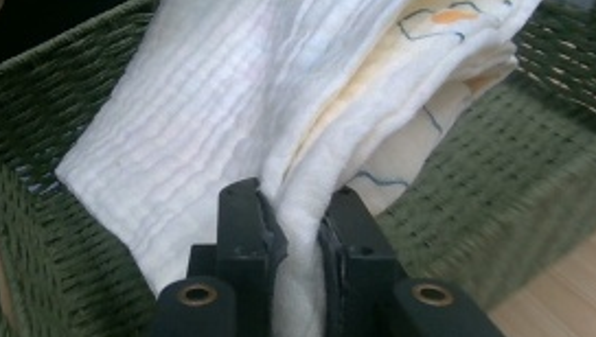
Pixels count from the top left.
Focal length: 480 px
(1) need distance pixel column 125, row 53 to the cloth at column 305, row 114
Report lengths in metres. Round it.
Solution: Straight line: 0.26 m.
(2) Which has the larger distance to the camera, the cloth at column 305, row 114 or pixel column 347, row 25?
Solution: Pixel column 347, row 25.
(3) I want to know how far pixel column 125, row 53 is from the camera. Report lengths in metres. Round it.
Solution: About 0.33 m.
(4) Give me the range from the camera to pixel column 342, row 7. Report lengths in metres. Round it.
Solution: 0.14 m.
(5) Given pixel column 537, row 51 and pixel column 86, row 265, return the one closer to the camera.
Solution: Pixel column 86, row 265, I think.
(6) In this picture, how far from the camera is pixel column 465, row 189, in metres? Round it.
Solution: It's roughly 0.32 m from the lens.
(7) What's the camera depth reading for pixel column 553, row 154, in metres? Round it.
Solution: I'd estimate 0.34 m.
(8) If I drew a straight line from pixel column 86, row 265 to pixel column 342, row 7, how long would it be, in metres? Round it.
Solution: 0.26 m
